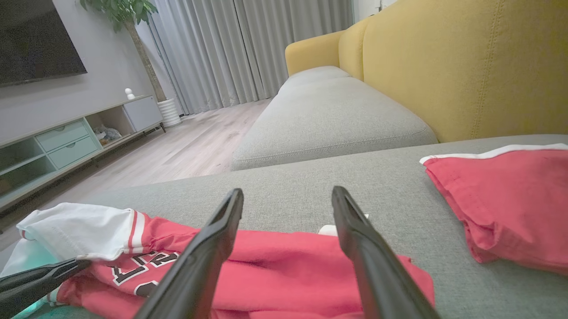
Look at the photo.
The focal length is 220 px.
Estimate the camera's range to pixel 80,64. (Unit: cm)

214.8 centimetres

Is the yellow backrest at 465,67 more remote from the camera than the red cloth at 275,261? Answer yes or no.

yes

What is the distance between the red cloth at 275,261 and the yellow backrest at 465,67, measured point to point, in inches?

21.6 inches

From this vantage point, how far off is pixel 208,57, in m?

3.372 metres

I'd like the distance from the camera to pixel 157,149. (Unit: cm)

220.0 centimetres

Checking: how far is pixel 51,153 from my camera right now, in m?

1.631 metres

